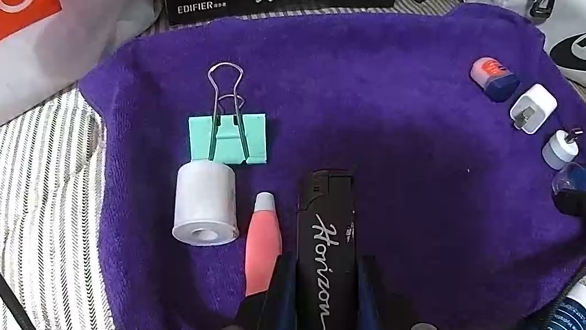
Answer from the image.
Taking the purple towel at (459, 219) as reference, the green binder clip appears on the left side in the photo.
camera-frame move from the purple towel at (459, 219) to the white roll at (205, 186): 12.8 centimeters left, 2.0 centimeters up and 4.1 centimeters back
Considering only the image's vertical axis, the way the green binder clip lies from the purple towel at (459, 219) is up.
